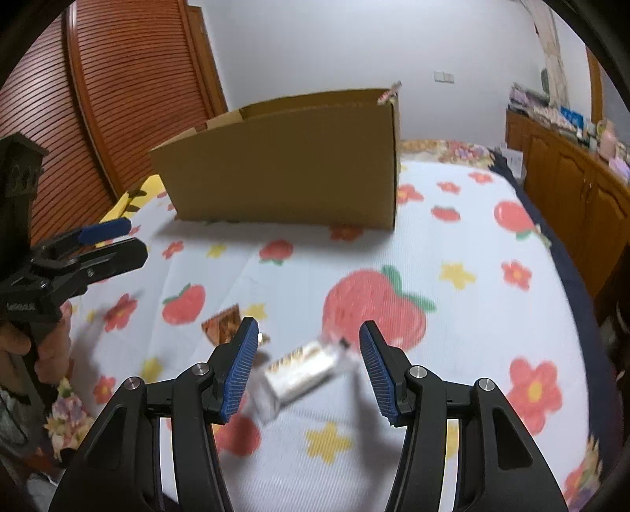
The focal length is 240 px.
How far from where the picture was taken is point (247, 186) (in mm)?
248

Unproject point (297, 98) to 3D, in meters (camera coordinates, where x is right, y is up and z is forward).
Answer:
(-0.019, 0.289, 0.361)

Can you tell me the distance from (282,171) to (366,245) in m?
0.107

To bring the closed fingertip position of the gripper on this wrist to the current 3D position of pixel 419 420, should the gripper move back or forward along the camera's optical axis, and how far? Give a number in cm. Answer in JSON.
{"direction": "back", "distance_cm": 7.7}

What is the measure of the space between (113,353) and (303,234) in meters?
0.236

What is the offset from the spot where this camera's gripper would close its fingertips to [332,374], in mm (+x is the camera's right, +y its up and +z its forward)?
(14, -34, 9)

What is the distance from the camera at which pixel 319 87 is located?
65.65 inches

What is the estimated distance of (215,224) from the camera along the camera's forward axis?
30.4 centimetres

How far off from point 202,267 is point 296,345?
0.144 meters

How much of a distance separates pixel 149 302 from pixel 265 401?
17.1 centimetres

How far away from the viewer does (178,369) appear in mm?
153

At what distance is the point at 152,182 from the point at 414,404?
886 mm

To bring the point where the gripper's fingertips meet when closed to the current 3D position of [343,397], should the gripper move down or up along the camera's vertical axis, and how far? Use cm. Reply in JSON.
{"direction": "down", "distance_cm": 4.4}

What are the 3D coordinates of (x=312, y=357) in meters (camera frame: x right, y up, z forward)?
(0.002, -0.057, 0.136)

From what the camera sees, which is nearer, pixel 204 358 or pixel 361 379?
pixel 361 379

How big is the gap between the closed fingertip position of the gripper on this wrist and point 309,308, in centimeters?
5.1

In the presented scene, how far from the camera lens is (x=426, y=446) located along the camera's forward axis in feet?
0.143

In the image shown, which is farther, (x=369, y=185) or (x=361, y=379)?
(x=369, y=185)

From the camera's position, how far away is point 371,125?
162mm

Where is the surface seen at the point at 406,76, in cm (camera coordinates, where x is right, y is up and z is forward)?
(78.4, 147.1, 139.4)

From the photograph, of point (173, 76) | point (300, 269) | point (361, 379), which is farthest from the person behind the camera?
point (173, 76)

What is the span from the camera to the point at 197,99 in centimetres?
96.7

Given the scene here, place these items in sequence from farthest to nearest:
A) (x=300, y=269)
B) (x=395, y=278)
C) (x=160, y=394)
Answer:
1. (x=300, y=269)
2. (x=395, y=278)
3. (x=160, y=394)

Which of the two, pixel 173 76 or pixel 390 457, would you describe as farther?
pixel 173 76

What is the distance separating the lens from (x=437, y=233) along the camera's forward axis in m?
0.214

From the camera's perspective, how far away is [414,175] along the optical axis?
0.312 m

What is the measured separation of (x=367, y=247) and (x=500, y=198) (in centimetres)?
21.4
